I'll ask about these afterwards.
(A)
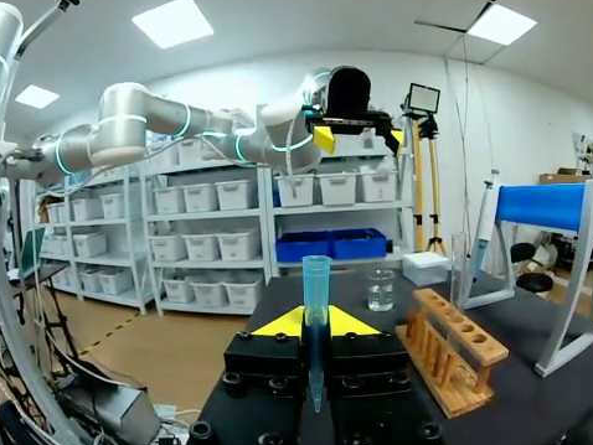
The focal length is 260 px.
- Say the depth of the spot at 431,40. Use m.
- ~1.94 m
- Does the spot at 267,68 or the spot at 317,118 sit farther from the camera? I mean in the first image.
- the spot at 267,68
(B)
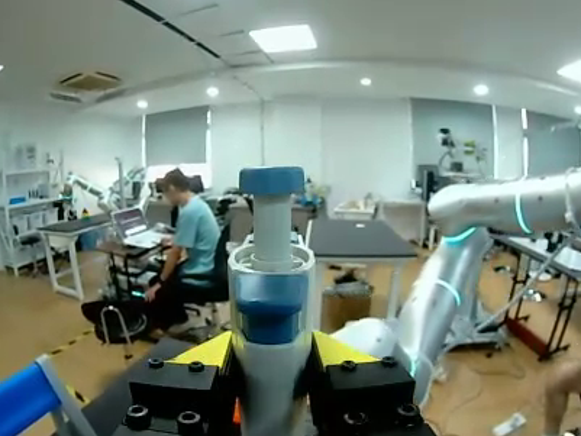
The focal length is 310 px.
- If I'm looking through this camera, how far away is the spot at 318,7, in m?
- ~2.15 m
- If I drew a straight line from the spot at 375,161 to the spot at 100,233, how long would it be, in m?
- ~4.87 m
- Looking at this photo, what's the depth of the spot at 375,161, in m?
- ~5.09 m
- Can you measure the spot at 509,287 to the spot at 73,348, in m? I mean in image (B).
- ~4.39 m
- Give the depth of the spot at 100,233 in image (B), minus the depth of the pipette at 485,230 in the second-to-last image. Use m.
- 4.10 m
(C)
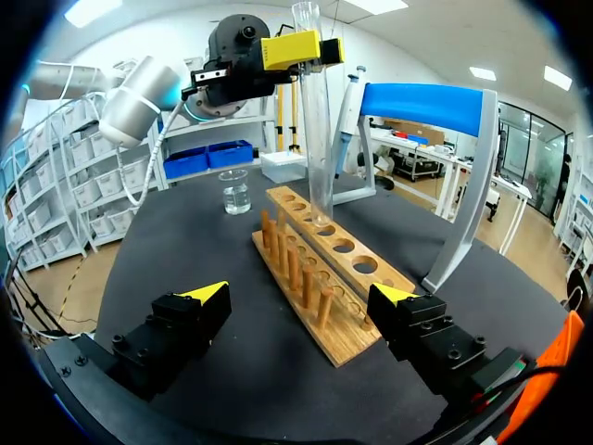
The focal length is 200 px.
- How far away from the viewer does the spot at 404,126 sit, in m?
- ~2.61 m
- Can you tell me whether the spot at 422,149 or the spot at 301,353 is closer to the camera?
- the spot at 301,353
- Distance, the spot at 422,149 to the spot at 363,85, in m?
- ~1.60 m
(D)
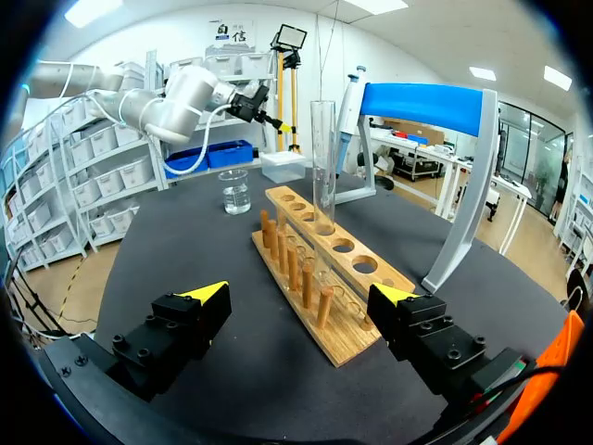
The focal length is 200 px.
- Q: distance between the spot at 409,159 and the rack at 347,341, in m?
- ~3.29 m
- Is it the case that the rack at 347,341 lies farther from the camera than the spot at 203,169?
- no
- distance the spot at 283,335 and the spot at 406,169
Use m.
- ~3.38 m
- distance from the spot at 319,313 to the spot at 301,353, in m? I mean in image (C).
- ~0.05 m
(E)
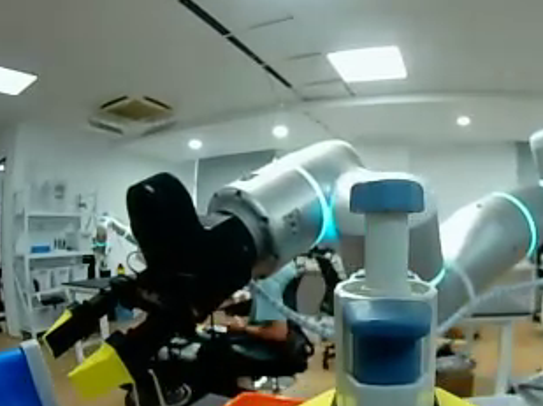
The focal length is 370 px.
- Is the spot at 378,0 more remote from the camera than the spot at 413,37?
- no
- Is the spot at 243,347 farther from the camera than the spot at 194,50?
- no
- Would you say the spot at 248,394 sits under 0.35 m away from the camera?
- no
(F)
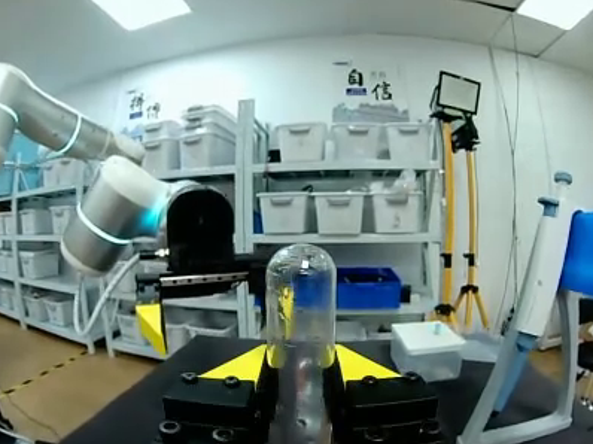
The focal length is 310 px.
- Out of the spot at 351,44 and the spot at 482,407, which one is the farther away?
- the spot at 351,44
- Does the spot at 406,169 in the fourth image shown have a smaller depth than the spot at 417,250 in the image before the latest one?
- no
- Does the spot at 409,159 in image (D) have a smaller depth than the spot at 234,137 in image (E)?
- yes
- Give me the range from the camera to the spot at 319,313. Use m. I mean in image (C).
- ~0.16 m
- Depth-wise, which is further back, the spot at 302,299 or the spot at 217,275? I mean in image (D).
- the spot at 217,275
